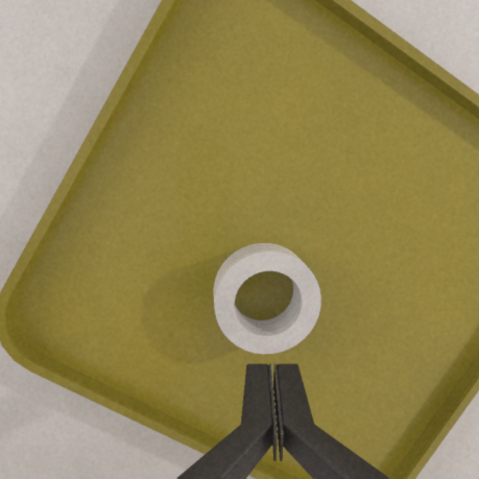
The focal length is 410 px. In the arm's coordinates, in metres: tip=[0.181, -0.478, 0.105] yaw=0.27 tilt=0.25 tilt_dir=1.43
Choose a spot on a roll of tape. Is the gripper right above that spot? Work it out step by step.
Roll of tape: pixel (279, 326)
Spot straight below the gripper: (254, 319)
Gap right in the image ≈ 0.010 m
Gap up in the image ≈ 0.000 m
Image right, in the arm's axes = (cos(yaw), sin(yaw)) = (cos(0.27), sin(0.27)) = (0.964, 0.267)
Image up, in the arm's axes = (-sin(yaw), cos(yaw)) = (-0.267, 0.964)
Move = gap right × image right + gap up × image up = 0.010 × (0.964, 0.267) + 0.000 × (-0.267, 0.964) = (0.010, 0.003) m
Goal = tip + move = (0.181, -0.478) + (0.010, 0.003) = (0.191, -0.475) m
Length of the move = √(0.010² + 0.003²) = 0.010 m
Lined up (within 0.02 m)? 0.010 < 0.02, so yes
